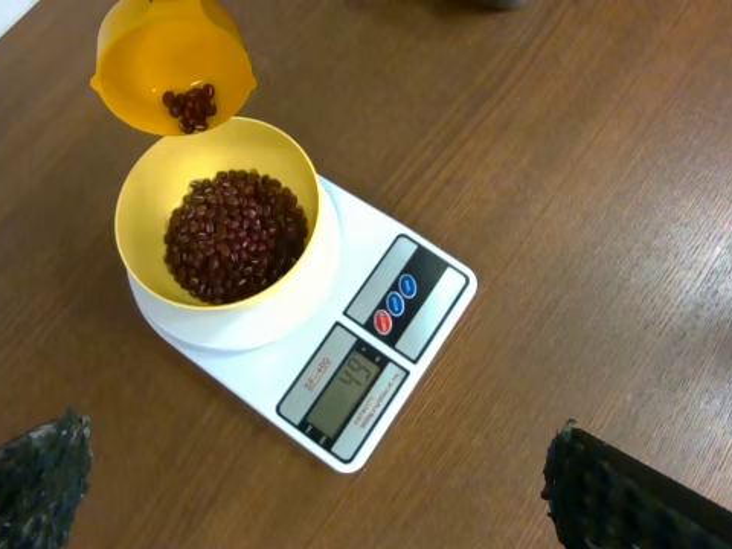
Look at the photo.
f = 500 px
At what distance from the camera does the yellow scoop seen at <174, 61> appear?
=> Roughly 198 mm.
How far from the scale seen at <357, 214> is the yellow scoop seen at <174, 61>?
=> Roughly 165 mm.
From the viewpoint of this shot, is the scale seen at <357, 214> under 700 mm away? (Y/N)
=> Y.
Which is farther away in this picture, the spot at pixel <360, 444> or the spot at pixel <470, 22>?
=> The spot at pixel <470, 22>.
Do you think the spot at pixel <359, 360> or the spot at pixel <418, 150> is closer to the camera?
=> The spot at pixel <359, 360>.
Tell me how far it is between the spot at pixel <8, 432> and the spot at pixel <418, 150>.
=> Roughly 354 mm.
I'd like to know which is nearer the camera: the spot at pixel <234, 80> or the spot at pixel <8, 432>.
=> The spot at pixel <234, 80>.
